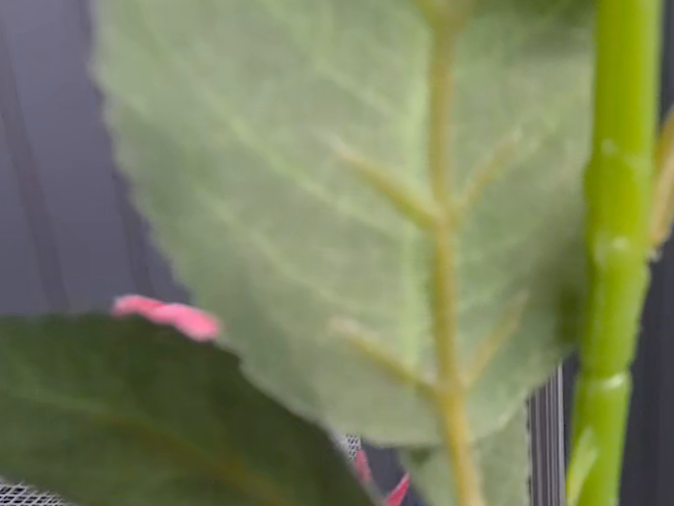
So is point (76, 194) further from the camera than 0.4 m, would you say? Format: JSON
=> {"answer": true}
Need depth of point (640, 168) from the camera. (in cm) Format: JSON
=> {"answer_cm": 5.4}
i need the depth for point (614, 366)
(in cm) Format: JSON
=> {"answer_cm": 5.9}
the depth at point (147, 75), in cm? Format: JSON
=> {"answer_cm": 5.7}
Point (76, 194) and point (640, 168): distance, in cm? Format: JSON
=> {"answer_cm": 54.4}
